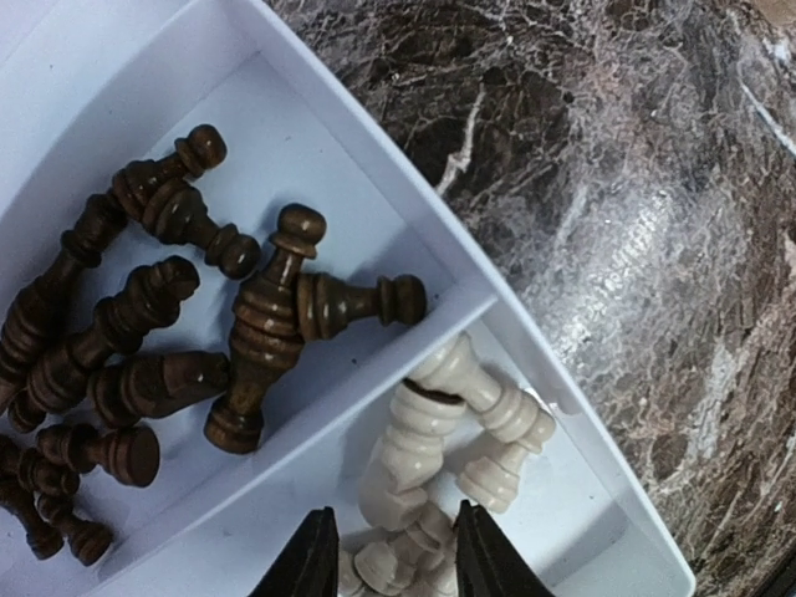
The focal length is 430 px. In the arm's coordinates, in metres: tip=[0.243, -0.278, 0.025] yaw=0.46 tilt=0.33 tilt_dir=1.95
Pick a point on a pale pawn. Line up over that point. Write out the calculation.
Pale pawn: at (488, 479)
Going straight down, the gripper lands at: (397, 524)
Offset right in the picture ≈ 0.022 m
Offset up in the picture ≈ 0.009 m
Picture right, in the arm's axes = (cos(yaw), sin(yaw)) = (cos(0.46), sin(0.46)) = (0.896, 0.444)
Picture up, in the arm's axes = (-sin(yaw), cos(yaw)) = (-0.444, 0.896)
Move = offset right × picture right + offset up × picture up = 0.022 × (0.896, 0.444) + 0.009 × (-0.444, 0.896) = (0.016, 0.018) m
New position = tip + move = (0.243, -0.278) + (0.016, 0.018) = (0.259, -0.260) m
Distance to move = √(0.016² + 0.018²) = 0.024 m
Lined up already (within 0.02 m)? 0.024 ≥ 0.02, so no
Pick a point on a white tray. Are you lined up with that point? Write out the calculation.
White tray: at (219, 62)
Going straight down, the gripper lands at: (397, 524)
Offset right in the picture ≈ -0.042 m
Offset up in the picture ≈ 0.114 m
Picture right, in the arm's axes = (cos(yaw), sin(yaw)) = (cos(0.46), sin(0.46)) = (0.896, 0.444)
Picture up, in the arm's axes = (-sin(yaw), cos(yaw)) = (-0.444, 0.896)
Move = offset right × picture right + offset up × picture up = -0.042 × (0.896, 0.444) + 0.114 × (-0.444, 0.896) = (-0.088, 0.083) m
New position = tip + move = (0.243, -0.278) + (-0.088, 0.083) = (0.155, -0.195) m
Distance to move = √((-0.088)² + 0.083²) = 0.121 m
Lined up (within 0.02 m)? 0.121 ≥ 0.02, so no
